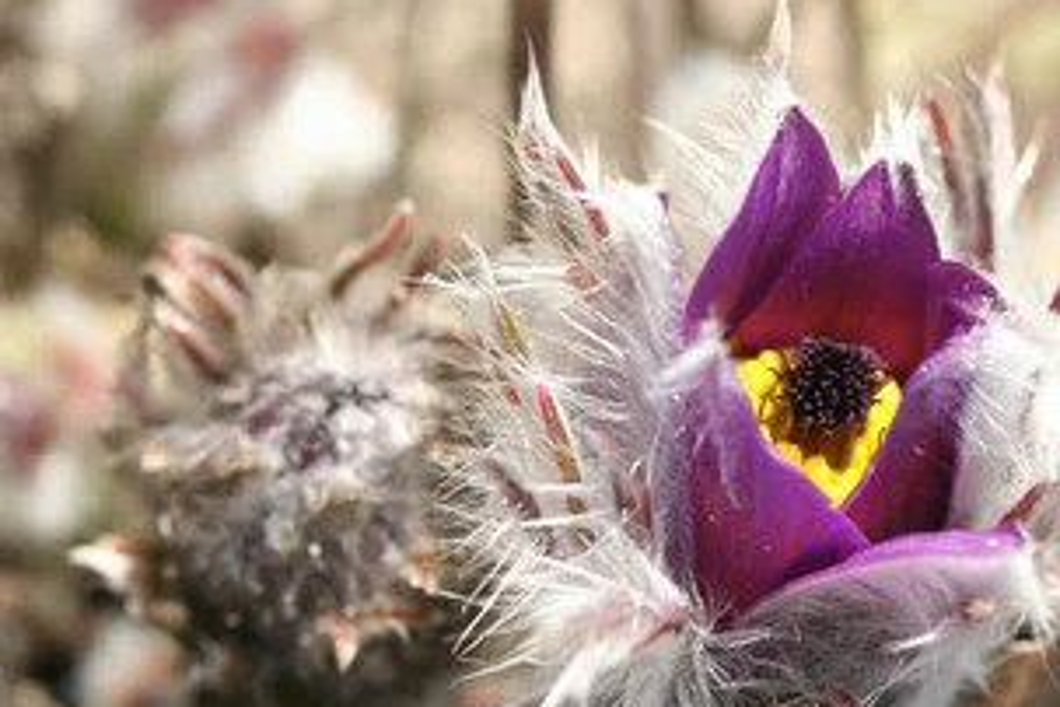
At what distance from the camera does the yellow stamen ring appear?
237 millimetres from the camera.
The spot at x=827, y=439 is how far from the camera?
Looks like 237 millimetres.
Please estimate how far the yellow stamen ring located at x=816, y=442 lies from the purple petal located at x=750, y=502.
approx 14 millimetres
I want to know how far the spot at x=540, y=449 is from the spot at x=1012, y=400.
It comes to 32 millimetres.
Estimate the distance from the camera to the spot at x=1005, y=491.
228 millimetres or so.
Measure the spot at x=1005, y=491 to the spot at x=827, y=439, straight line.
Somewhere around 15 millimetres.
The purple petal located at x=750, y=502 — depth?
I'd say 224 millimetres.
